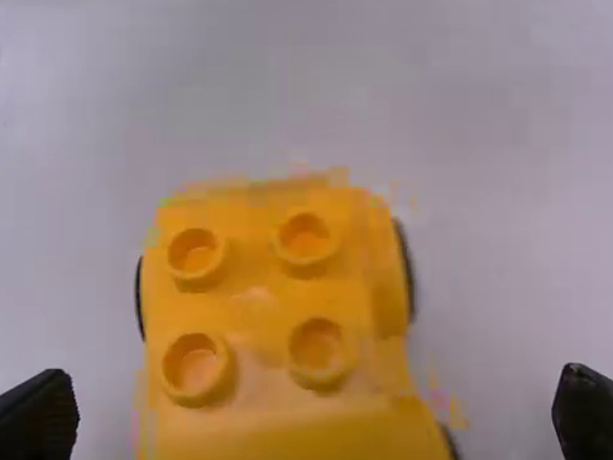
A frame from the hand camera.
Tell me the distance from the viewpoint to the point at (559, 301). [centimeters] 13.5 centimeters
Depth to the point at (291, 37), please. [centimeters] 20.0 centimeters
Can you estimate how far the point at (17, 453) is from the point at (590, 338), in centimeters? 13.0 centimeters
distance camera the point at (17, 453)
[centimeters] 7.9 centimeters
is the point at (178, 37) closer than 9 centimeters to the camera No
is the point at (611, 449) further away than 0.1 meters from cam No
